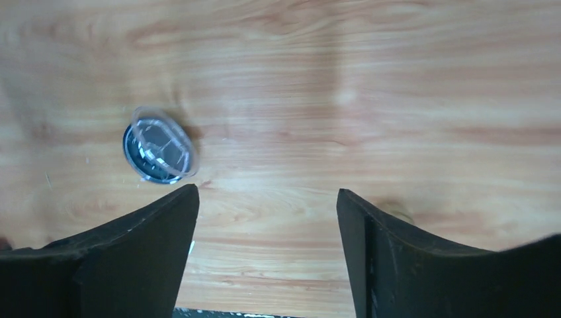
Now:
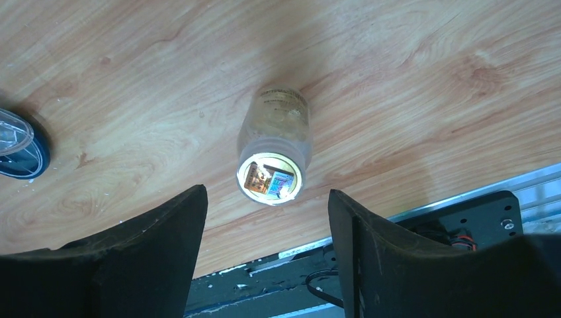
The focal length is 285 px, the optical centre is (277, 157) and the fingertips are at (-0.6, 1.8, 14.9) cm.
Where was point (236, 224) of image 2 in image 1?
[292, 283]
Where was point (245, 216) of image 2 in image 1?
[304, 281]
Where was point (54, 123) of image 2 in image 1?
[206, 151]
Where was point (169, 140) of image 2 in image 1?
[288, 203]
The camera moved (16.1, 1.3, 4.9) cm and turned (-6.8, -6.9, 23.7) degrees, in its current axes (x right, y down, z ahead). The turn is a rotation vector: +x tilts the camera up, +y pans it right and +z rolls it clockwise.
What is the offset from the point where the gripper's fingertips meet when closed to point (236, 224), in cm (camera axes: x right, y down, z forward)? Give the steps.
Match in image 1: (292, 283)
Lens distortion: small
Corrected for the turn = (292, 283) rotated by (6.8, 6.9, -23.7) degrees = (367, 225)
Parallax in x = 367 - 236 = 131 px
Pixels from centre = 367 - 277 = 90 px
Depth = (focal length · move right - pixels from centre · move ahead) / parallax = (285 · 16.1 - 90 · 4.9) / 131 = (4588.5 - 441) / 131 = 4147.5 / 131 = 31.7 cm
Right of the camera = (x - centre x) · depth / focal length = (236 - 277) · 31.7 / 285 = -4.6 cm
Down from the camera = (y - centre y) · depth / focal length = (224 - 157) · 31.7 / 285 = 7.5 cm
From the fingertips = (right, down, depth) - fingertips = (-4.6, 7.5, 31.7) - (-0.6, 1.8, 14.9) = (-4.0, 5.7, 16.8) cm
Is that point where the fingertips would close? no
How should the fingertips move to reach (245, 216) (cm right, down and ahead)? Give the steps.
Match in image 1: (304, 281)
Lens distortion: small
Corrected for the turn = (304, 281) rotated by (6.8, 6.9, -23.7) degrees = (377, 219)
Parallax in x = 377 - 245 = 132 px
Pixels from centre = 377 - 277 = 100 px
Depth = (focal length · move right - pixels from centre · move ahead) / parallax = (285 · 16.1 - 100 · 4.9) / 132 = (4588.5 - 490) / 132 = 4098.5 / 132 = 31.0 cm
Right of the camera = (x - centre x) · depth / focal length = (245 - 277) · 31.0 / 285 = -3.5 cm
Down from the camera = (y - centre y) · depth / focal length = (216 - 157) · 31.0 / 285 = 6.4 cm
From the fingertips = (right, down, depth) - fingertips = (-3.5, 6.4, 31.0) - (-0.6, 1.8, 14.9) = (-2.9, 4.6, 16.1) cm
Is that point where the fingertips would close? no
